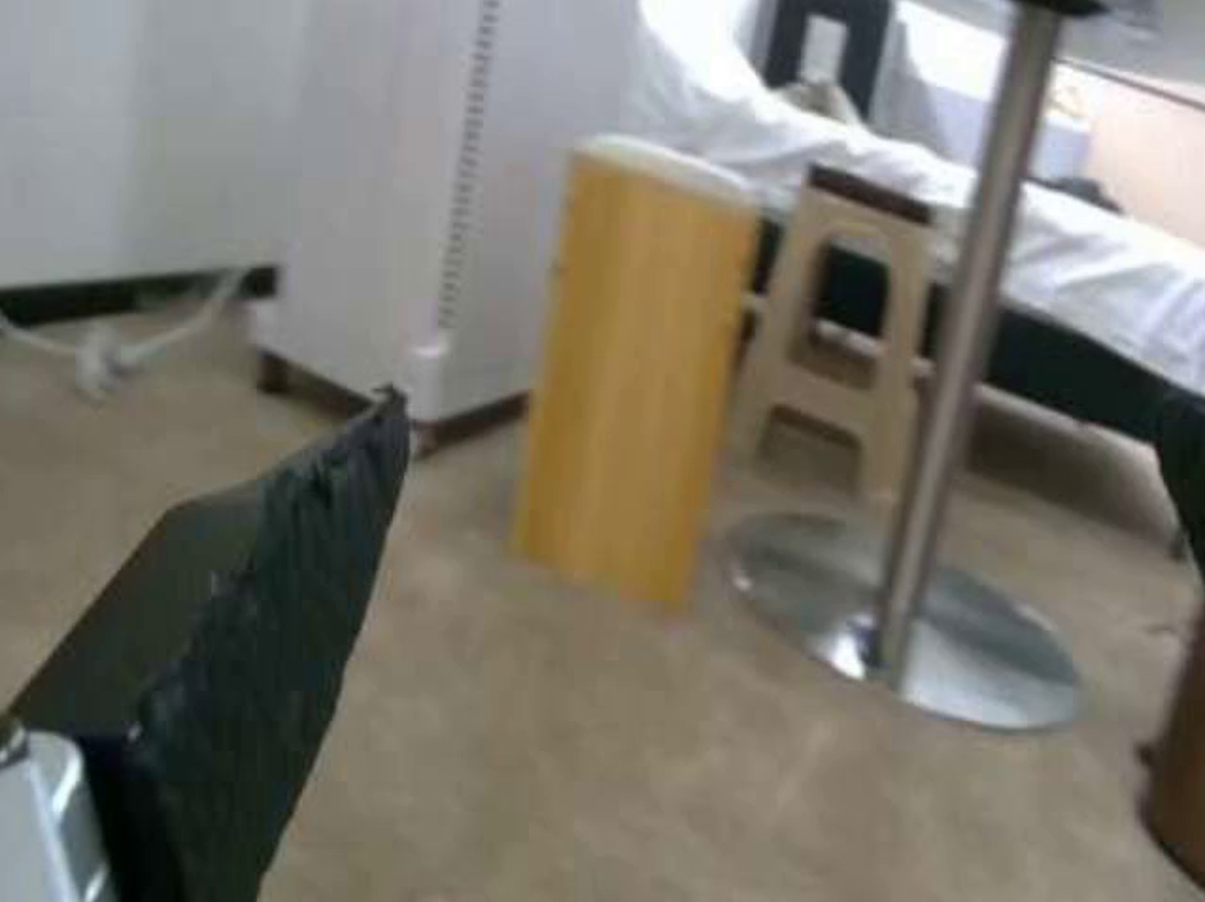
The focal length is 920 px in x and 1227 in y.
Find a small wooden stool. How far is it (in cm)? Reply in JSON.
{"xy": [839, 204], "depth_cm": 177.8}
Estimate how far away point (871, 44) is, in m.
3.584
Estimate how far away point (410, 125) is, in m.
1.054
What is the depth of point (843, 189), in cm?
179.2
